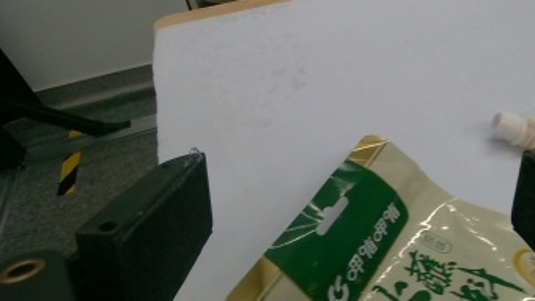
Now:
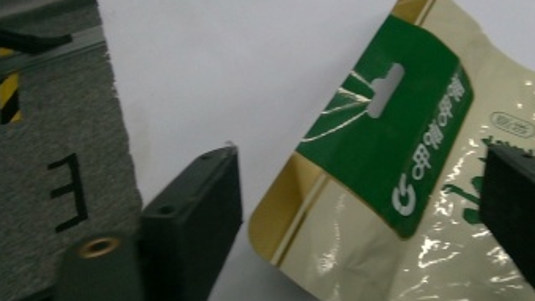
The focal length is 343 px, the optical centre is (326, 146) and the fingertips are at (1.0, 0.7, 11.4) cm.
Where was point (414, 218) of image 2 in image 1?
out of view
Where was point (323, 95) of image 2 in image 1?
[293, 212]
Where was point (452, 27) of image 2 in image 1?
[394, 167]
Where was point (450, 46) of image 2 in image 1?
[390, 182]
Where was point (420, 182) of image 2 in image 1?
[354, 282]
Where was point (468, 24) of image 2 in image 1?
[408, 164]
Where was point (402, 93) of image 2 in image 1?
[344, 218]
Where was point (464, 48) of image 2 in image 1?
[403, 182]
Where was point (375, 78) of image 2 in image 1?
[326, 206]
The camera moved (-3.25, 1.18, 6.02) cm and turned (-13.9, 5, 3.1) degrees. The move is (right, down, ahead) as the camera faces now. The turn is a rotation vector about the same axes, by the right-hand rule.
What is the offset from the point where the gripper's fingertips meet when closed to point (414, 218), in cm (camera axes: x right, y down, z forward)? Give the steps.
Match in image 1: out of view, so can't triangulate
Estimated depth ≈ 11.6 cm
Right of the camera = (x - centre x) · depth / focal length = (414 - 326) · 11.6 / 343 = 3.0 cm
Down from the camera = (y - centre y) · depth / focal length = (218 - 146) · 11.6 / 343 = 2.4 cm
From the fingertips = (right, down, depth) - fingertips = (3.0, 2.4, 11.6) - (1.0, 0.7, 11.4) = (2.0, 1.7, 0.2) cm
Between the fingers? maybe
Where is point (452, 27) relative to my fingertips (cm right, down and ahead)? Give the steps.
Match in image 1: (394, 167)
Lens distortion: small
With the camera's turn undone = (394, 167) rotated by (13.9, -5, -3.1) degrees = (363, 80)
Shift in x = 363 - 452 = -89 px
Pixels from centre = 363 - 326 = 37 px
Depth = (focal length · move right - pixels from centre · move ahead) / shift = (343 · (-3.25) - 37 · 6.02) / (-89) = (-1114.75 - 222.74) / (-89) = -1337.49 / (-89) = 15.0 cm
Right of the camera = (x - centre x) · depth / focal length = (452 - 326) · 15.0 / 343 = 5.5 cm
Down from the camera = (y - centre y) · depth / focal length = (27 - 146) · 15.0 / 343 = -5.2 cm
From the fingertips = (right, down, depth) - fingertips = (5.5, -5.2, 15.0) - (1.0, 0.7, 11.4) = (4.5, -5.9, 3.6) cm
Between the fingers? no
